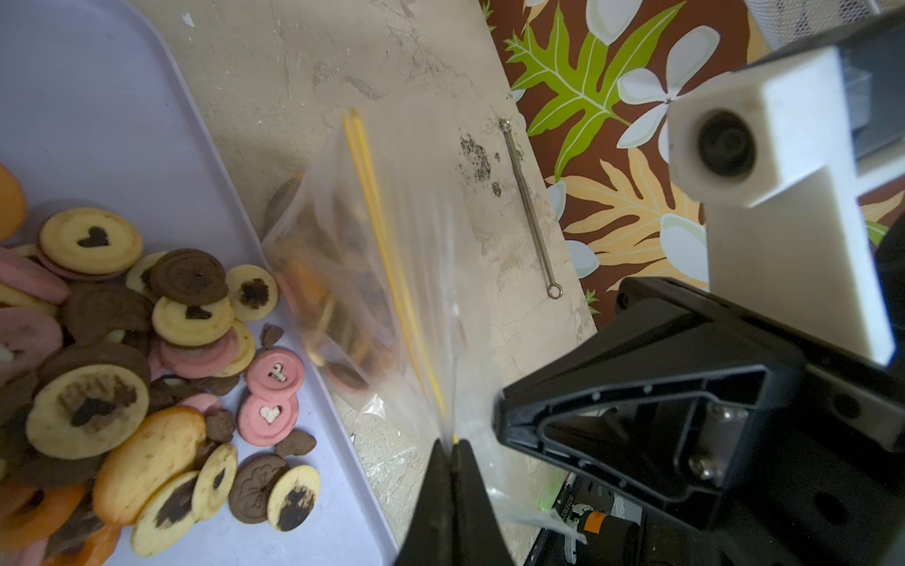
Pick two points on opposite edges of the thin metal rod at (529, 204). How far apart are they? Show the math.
Actual span ≈ 24.7 cm
Endpoints: (505, 120), (557, 298)
Apparent span = √((557 - 505)² + (298 - 120)²) = 185 px
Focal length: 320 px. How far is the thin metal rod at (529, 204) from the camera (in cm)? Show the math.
Depth = focal length × actual span / apparent span = 320 × 24.7 / 185 = 42.7 cm
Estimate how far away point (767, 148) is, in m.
0.08
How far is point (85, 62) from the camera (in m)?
0.16
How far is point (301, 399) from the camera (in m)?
0.20
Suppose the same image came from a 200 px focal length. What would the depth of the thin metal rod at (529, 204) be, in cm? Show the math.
Depth = focal length × actual span / apparent span = 200 × 24.7 / 185 = 26.7 cm
